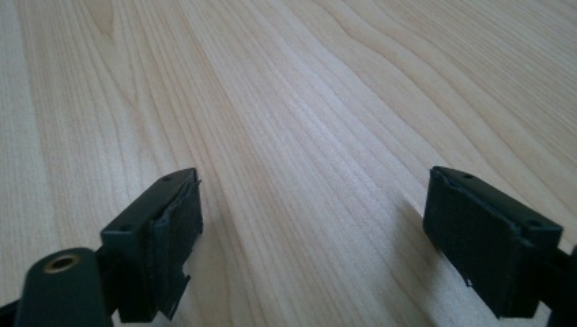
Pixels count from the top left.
Quick one: depth of the spot at pixel x=444, y=213?
=> 8.2 centimetres or so.
Which is the more faraway one, the spot at pixel x=332, y=126 or the spot at pixel x=301, y=294?
=> Farther: the spot at pixel x=332, y=126
what is distance of the spot at pixel x=430, y=109 to the camera
=> Maybe 12.9 centimetres.
